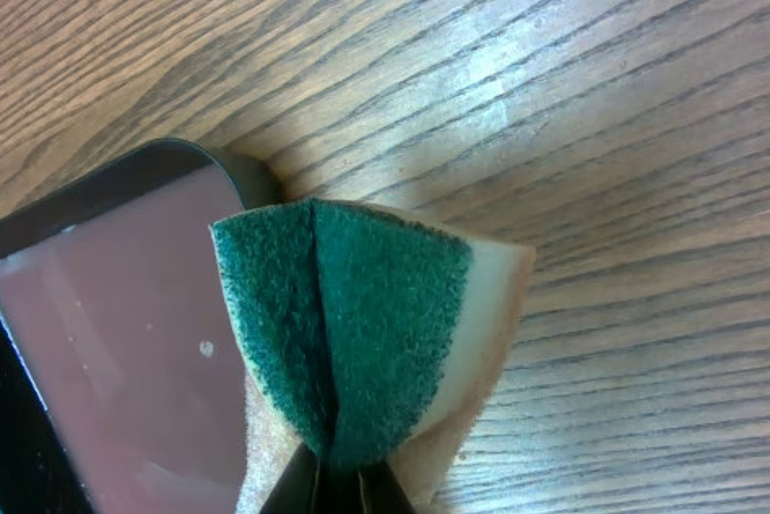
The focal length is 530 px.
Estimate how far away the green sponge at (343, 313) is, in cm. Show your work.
Physical size ~ 3.9 cm
Edge pixels: (305, 440), (376, 208)
Apparent size = sqrt((376 - 305)**2 + (440 - 208)**2) = 243 px
Distance = focal length * physical size / apparent size = 530 * 3.9 / 243 = 8.5 cm
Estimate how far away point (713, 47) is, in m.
0.146
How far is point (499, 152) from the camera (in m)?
0.172
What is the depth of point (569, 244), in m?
0.172
